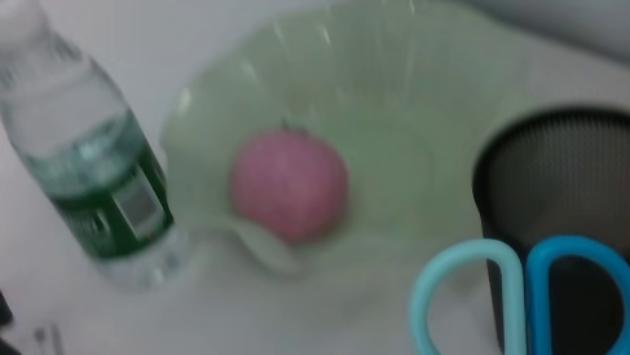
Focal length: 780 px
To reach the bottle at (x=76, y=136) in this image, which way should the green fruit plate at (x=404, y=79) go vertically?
down

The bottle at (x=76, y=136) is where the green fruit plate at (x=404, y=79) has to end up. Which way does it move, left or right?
left

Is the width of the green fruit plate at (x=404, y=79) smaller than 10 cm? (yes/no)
no

